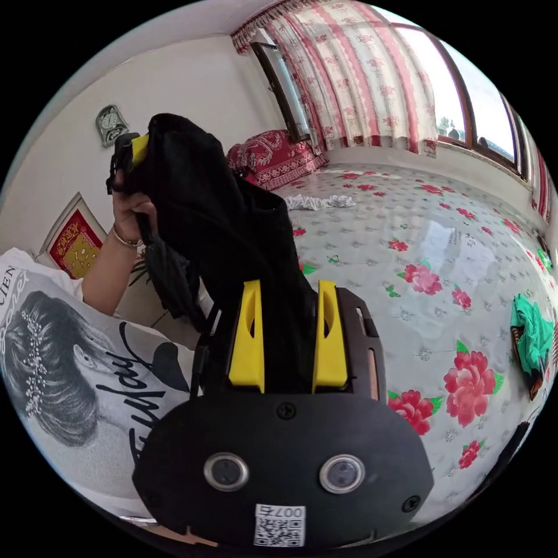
point (175,271) compared to point (397,407), nearer: point (397,407)
point (405,397) depth from viewpoint (cm): 23.7
point (336,185) z-depth (cm): 114.8
measured depth of point (160,317) (cm): 204.6
closest between point (410,385) and point (385,256): point (410,385)
